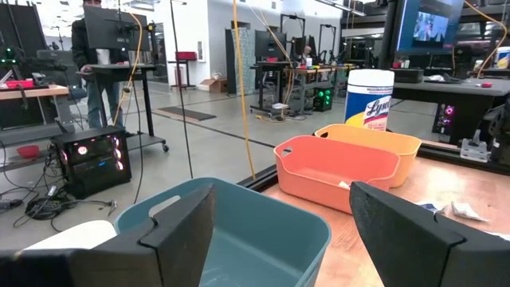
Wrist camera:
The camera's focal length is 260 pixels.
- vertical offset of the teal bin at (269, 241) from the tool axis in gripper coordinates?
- 0.166m down.
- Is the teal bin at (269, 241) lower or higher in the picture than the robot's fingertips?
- Lower.
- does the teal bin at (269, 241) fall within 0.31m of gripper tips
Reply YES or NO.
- YES.
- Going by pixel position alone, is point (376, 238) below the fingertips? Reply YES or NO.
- YES.
